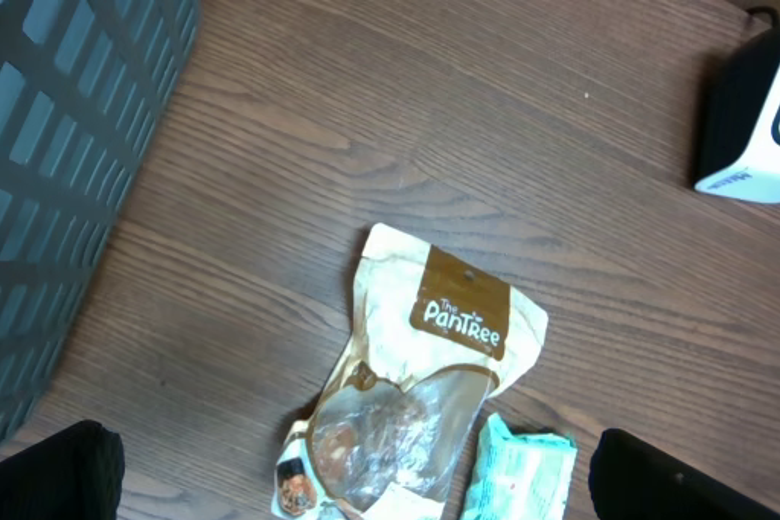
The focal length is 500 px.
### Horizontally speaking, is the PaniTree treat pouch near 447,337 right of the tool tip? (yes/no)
yes

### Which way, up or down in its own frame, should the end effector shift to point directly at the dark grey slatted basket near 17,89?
up

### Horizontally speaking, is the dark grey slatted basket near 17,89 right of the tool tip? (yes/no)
no

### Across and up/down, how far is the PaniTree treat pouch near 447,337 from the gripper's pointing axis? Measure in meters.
right 0.063 m / down 0.111 m

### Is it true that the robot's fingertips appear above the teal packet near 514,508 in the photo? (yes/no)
yes

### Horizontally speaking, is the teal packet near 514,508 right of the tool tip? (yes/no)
yes

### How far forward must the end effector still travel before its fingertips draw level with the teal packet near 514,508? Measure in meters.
0.177 m

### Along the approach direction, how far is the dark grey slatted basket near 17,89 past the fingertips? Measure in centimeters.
10.4 cm

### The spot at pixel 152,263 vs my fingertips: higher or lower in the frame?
higher

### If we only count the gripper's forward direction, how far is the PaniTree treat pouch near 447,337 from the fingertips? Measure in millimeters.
209 mm

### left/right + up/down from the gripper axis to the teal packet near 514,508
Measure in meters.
right 0.117 m / down 0.237 m

